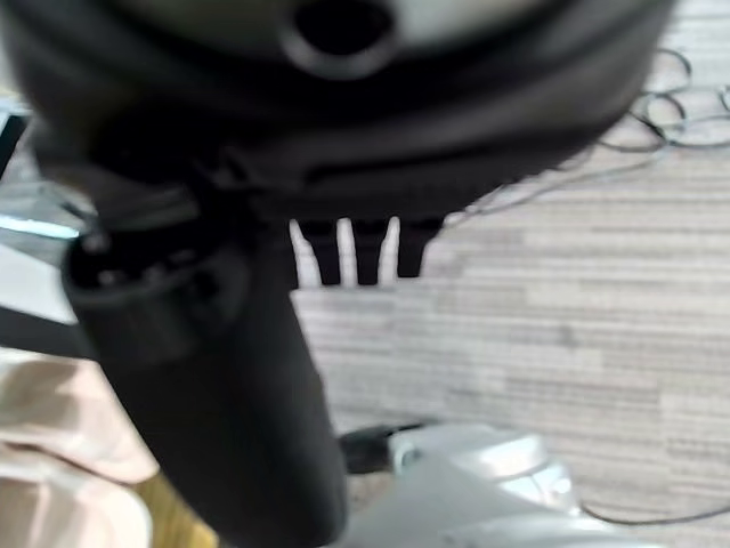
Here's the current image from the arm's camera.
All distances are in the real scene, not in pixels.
* **the spot at pixel column 10, row 433 ↔ the spot at pixel column 75, row 379 distance:** 2.3 inches
* **the spot at pixel column 83, row 188 depth (from camera):** 2.0 inches
* **real distance the spot at pixel column 92, row 437 to the spot at pixel column 338, row 460:** 11.8 inches
* **estimated depth of the spot at pixel column 92, row 437:** 10.9 inches
* **deeper of the spot at pixel column 338, row 460 and the spot at pixel column 10, row 433:** the spot at pixel column 10, row 433
* **the spot at pixel column 75, row 379 z-depth:** 11.5 inches
* **camera-to-spot at pixel column 50, row 521 distance:** 10.4 inches
